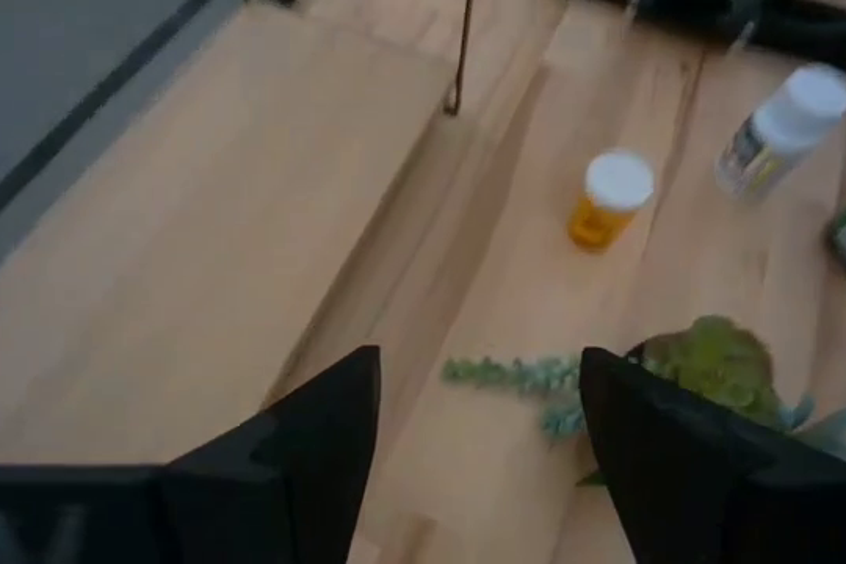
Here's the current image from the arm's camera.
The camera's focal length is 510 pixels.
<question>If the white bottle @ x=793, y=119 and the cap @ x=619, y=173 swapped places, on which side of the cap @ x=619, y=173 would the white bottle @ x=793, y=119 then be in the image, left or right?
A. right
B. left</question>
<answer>B</answer>
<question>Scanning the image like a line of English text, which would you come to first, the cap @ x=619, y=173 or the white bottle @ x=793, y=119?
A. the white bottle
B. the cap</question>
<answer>B</answer>
